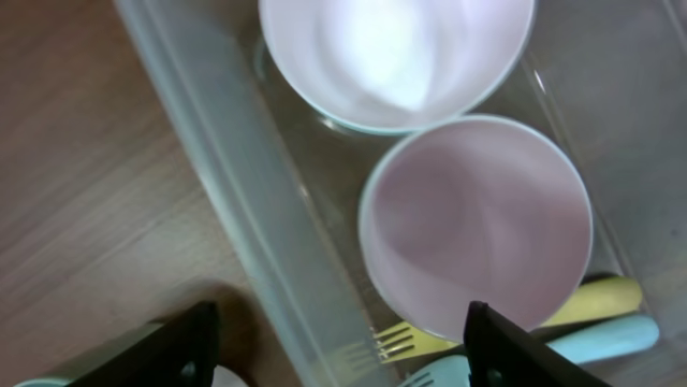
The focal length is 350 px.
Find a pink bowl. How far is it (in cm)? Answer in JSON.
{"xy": [476, 219], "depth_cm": 20.9}
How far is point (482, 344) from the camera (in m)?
0.088
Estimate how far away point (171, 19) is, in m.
0.161
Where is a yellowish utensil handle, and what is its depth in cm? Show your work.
Pixel: (604, 299)
Endpoints: (586, 283), (594, 319)
Span in the image = sqrt((594 - 586)^2 + (319 - 283)^2) = 37 px
Actual span: about 2.1 cm
Distance from the camera = focal length * actual span / span in the image = 350 * 2.1 / 37 = 19.9 cm
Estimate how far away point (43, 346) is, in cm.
25.0
